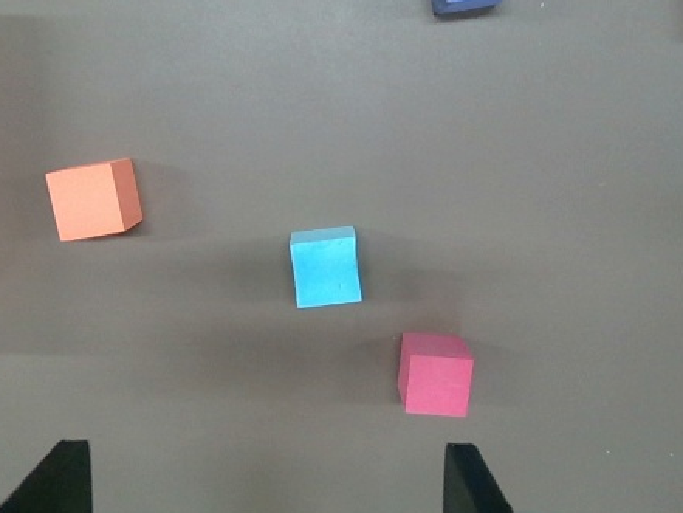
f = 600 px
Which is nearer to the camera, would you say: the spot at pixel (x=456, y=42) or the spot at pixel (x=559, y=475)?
The spot at pixel (x=456, y=42)
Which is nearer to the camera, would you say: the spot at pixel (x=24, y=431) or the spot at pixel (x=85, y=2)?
The spot at pixel (x=85, y=2)
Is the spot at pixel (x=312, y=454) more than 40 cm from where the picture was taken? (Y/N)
Y
